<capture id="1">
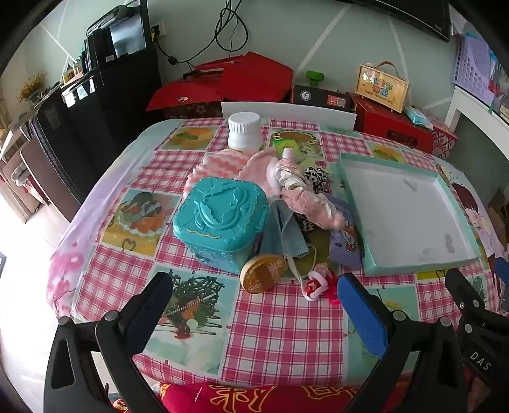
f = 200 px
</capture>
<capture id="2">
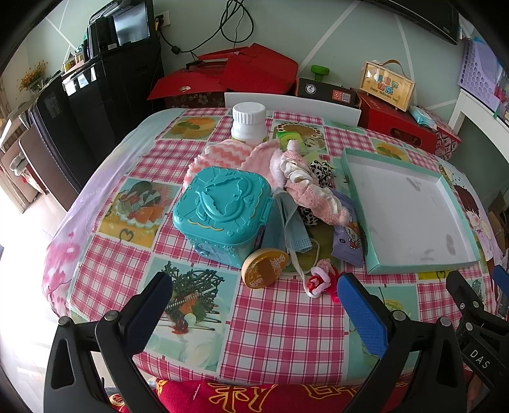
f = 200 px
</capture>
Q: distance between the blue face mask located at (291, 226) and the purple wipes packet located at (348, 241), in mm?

71

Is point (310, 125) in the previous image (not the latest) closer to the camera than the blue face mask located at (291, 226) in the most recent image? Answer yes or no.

no

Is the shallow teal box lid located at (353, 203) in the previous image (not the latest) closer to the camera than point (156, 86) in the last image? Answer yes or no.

yes

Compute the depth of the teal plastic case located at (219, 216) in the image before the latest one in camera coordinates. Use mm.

173

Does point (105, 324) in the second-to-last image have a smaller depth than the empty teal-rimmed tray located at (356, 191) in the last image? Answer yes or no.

yes

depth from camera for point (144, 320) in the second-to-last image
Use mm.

67

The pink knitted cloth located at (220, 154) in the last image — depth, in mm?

257

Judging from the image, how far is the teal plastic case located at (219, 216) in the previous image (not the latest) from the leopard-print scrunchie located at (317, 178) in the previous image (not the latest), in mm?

151

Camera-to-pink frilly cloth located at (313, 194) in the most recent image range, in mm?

180

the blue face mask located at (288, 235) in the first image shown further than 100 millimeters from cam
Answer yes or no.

yes

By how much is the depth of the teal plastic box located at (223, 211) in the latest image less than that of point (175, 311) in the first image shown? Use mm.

36

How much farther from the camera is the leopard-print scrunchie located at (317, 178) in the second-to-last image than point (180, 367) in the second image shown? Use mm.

104

